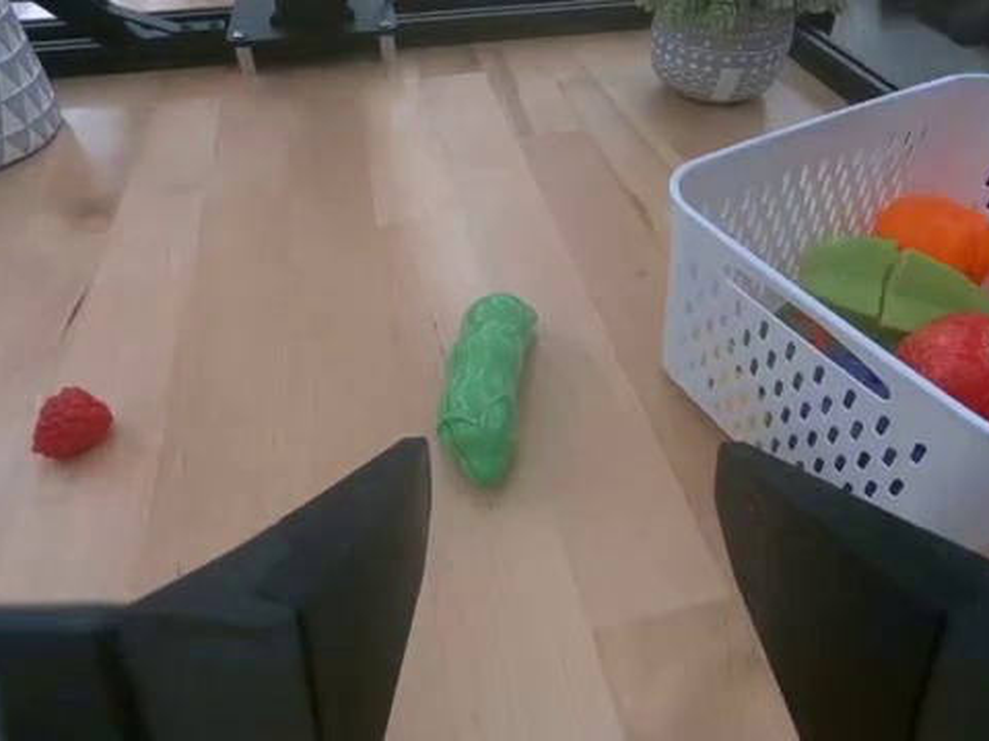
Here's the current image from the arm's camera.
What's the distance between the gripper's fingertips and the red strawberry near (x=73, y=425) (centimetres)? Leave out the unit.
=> 22.4
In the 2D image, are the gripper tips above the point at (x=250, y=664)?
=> yes
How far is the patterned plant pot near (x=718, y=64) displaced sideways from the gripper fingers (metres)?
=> right 0.120
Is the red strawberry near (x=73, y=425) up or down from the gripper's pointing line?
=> down
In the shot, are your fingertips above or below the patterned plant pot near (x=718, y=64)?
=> below
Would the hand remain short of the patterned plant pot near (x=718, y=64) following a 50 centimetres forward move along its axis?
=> no
